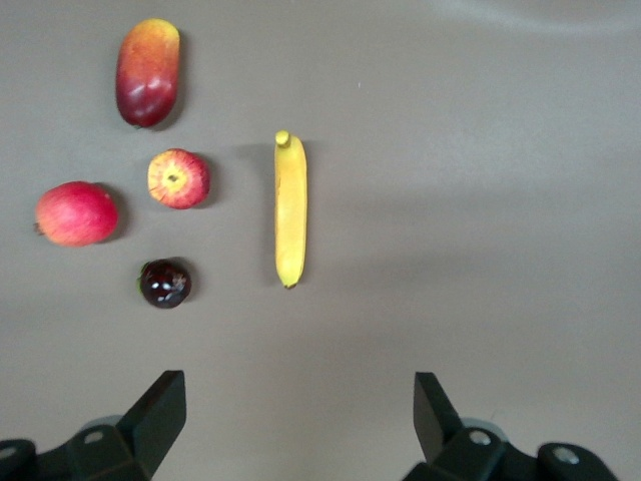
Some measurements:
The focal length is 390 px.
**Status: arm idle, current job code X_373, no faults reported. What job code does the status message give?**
The job code is X_373.

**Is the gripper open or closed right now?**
Open

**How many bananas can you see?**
Just one

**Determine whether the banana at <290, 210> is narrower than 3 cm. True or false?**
False.

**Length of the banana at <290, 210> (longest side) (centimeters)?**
Approximately 18.7 cm.

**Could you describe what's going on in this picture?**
Several fruits, or realistic models of them, are laid out on a plain grey surface. Most are reddish and grouped on the left, with a yellow banana standing apart near the middle. Two black gripper fingers reach in from the bottom edge.

